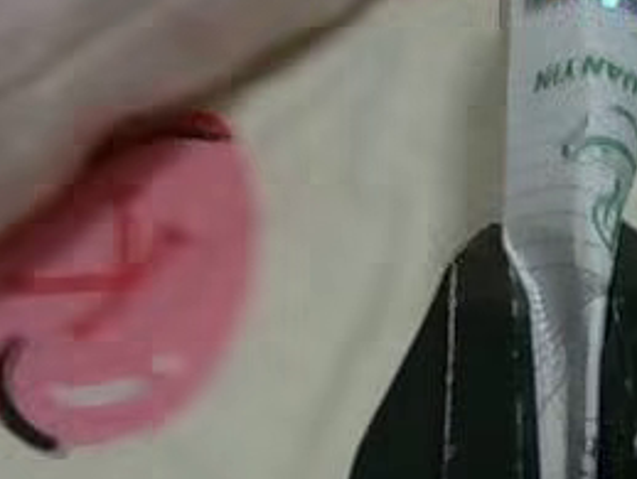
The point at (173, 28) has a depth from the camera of 18.4 centimetres.
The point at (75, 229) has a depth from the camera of 19.8 centimetres.
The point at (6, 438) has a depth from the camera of 17.6 centimetres.
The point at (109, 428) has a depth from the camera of 17.7 centimetres.
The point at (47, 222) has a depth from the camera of 19.8 centimetres.
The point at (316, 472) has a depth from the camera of 17.4 centimetres.
